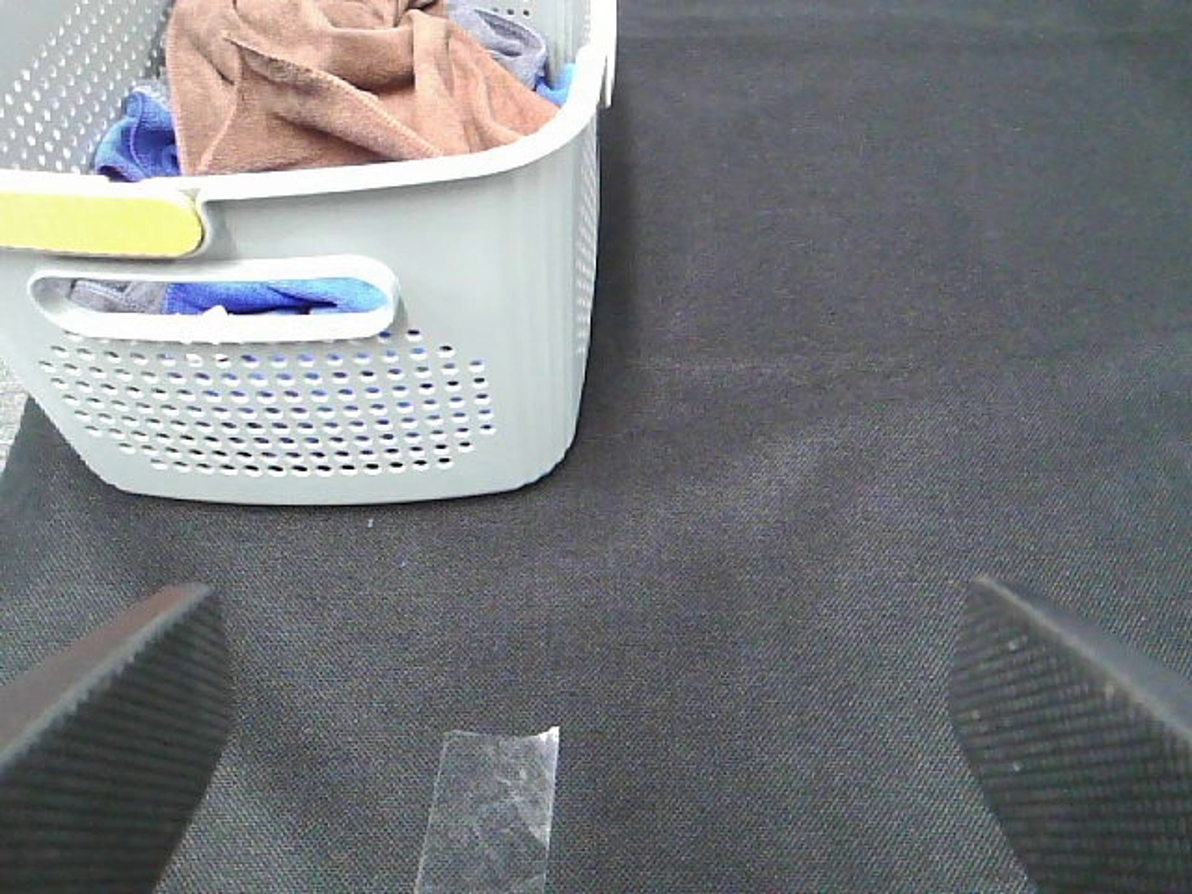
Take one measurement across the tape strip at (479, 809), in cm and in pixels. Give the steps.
Actual size ≈ 4.5 cm
Opposite edges: (433, 806), (554, 815)
Apparent size = √((554 - 433)² + (815 - 806)²) = 121 px
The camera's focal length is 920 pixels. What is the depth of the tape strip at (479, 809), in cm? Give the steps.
Distance = focal length × actual size / apparent size = 920 × 4.5 / 121 = 34.2 cm
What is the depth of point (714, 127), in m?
0.623
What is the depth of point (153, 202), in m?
0.270
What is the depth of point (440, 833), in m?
0.336
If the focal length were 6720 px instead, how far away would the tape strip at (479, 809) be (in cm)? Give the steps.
Distance = focal length × actual size / apparent size = 6720 × 4.5 / 121 = 249.9 cm
